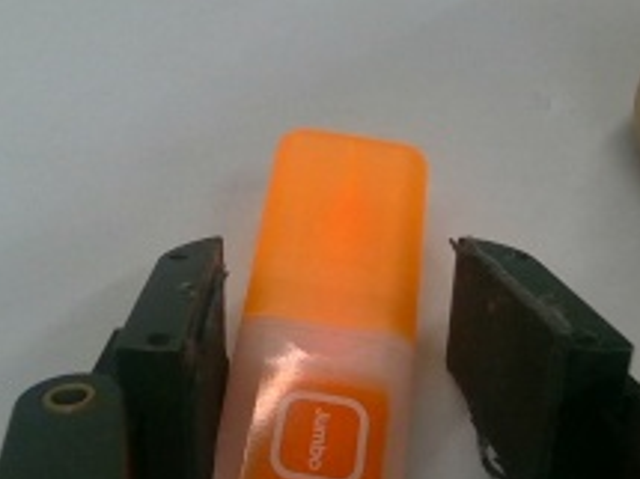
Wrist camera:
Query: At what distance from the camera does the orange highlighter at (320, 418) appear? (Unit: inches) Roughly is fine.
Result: roughly 3 inches
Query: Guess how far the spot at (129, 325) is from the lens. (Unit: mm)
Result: roughly 72 millimetres
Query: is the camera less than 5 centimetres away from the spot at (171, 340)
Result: no
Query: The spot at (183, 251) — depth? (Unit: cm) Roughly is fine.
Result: roughly 9 centimetres
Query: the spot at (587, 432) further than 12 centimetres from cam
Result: no
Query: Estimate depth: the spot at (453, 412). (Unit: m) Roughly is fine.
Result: roughly 0.10 metres
